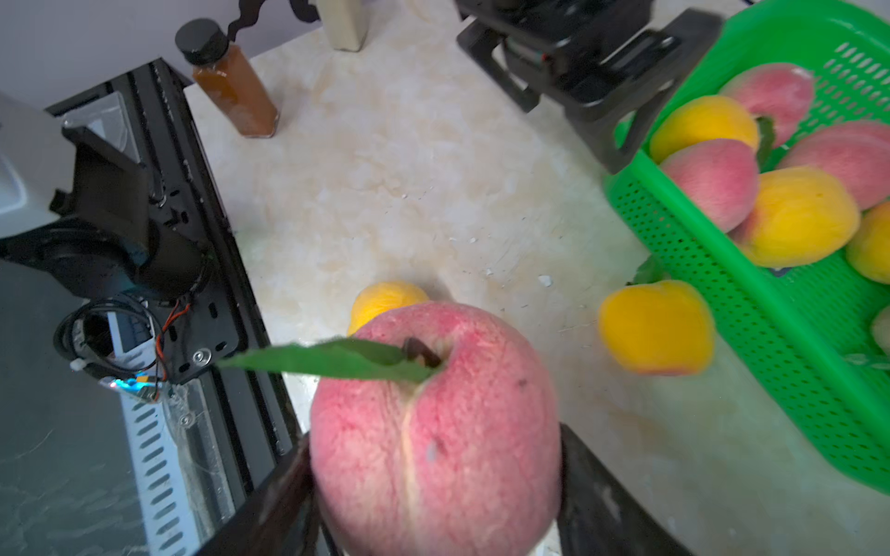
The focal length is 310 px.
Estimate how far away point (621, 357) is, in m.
0.247
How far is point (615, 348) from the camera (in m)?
0.251
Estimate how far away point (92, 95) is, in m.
0.426
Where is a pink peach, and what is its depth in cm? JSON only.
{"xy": [434, 433], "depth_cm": 7.0}
